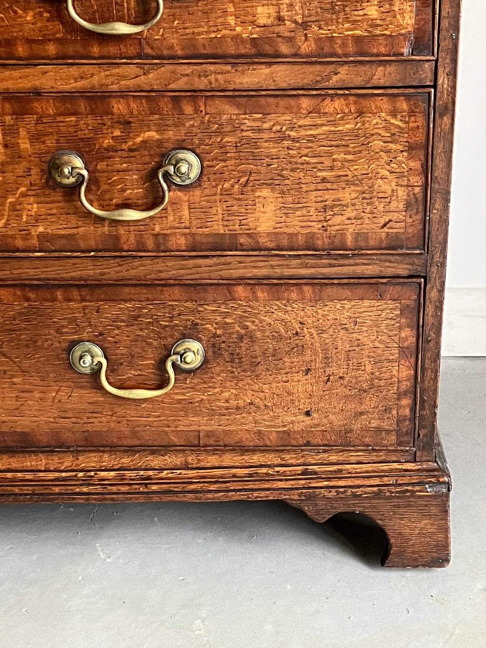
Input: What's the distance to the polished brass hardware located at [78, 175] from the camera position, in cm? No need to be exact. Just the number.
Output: 84
